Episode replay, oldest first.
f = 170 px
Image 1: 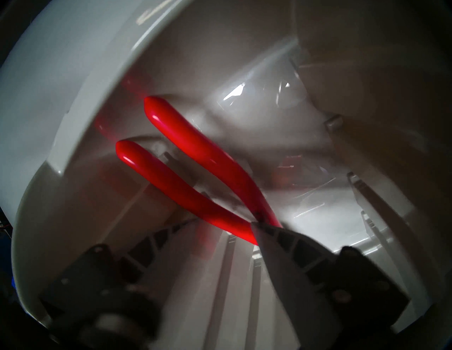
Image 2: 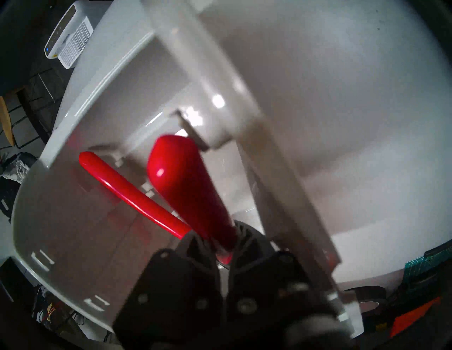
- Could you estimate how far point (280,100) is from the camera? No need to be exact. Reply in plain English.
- The distance from the camera to point (280,100) is 130 millimeters.
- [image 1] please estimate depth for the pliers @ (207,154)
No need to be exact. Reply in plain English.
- The camera sees the pliers @ (207,154) at a depth of 92 millimeters.
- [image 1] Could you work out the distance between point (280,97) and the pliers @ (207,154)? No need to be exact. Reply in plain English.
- The vector from point (280,97) to the pliers @ (207,154) has a length of 57 millimeters.
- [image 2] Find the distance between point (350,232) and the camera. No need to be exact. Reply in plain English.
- By my estimate, point (350,232) is 187 millimeters from the camera.
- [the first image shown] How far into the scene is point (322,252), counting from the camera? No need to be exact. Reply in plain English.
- The estimated depth of point (322,252) from the camera is 74 millimeters.
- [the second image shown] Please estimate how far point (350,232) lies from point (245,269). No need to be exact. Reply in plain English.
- As the crow flies, point (350,232) to point (245,269) is 185 millimeters.
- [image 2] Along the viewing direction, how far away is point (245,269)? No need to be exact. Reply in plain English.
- Seen from the camera, point (245,269) lies at a depth of 70 millimeters.
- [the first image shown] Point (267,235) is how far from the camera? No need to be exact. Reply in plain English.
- The picture puts point (267,235) at a depth of 95 millimeters.
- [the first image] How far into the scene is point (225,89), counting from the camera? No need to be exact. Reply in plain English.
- The range from the camera to point (225,89) is 102 millimeters.
